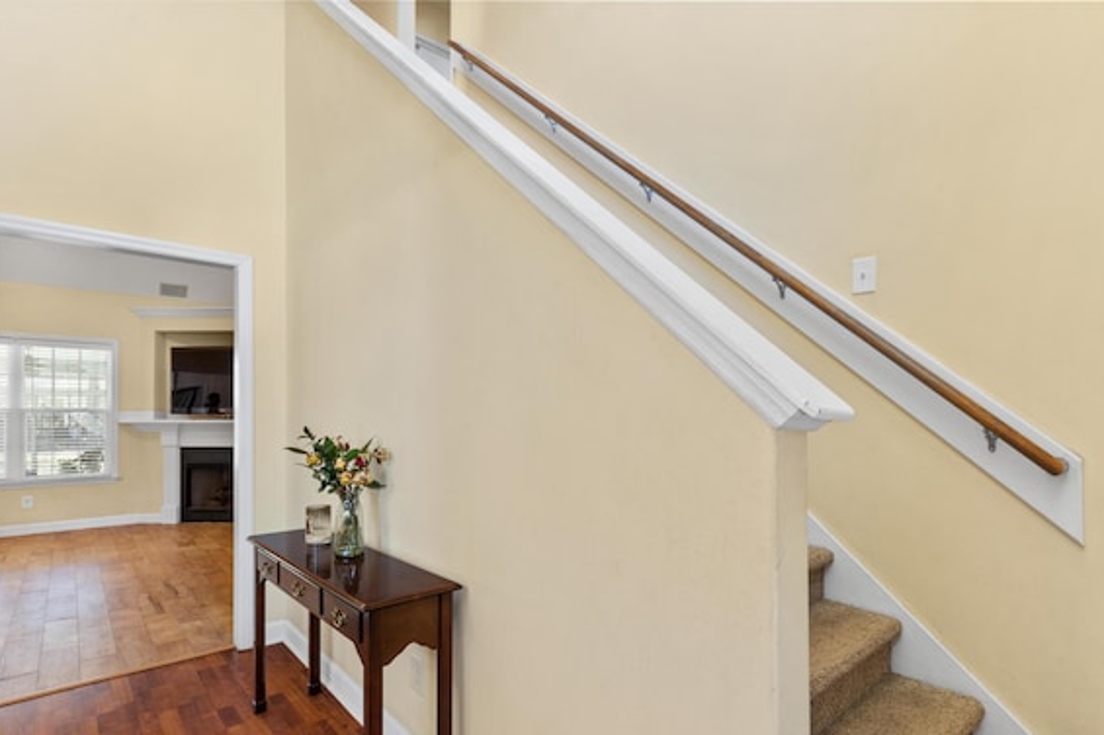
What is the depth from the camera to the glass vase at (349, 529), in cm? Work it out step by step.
Edge pixels: (346, 492), (352, 559)
True size across the line of sight ~ 23.8 cm
Size in pixels = sqrt((352 - 346)**2 + (559 - 492)**2) = 67 px
Focal length ~ 590 px
Distance from the camera = focal length * true size / size in pixels = 590 * 23.8 / 67 = 209.6 cm
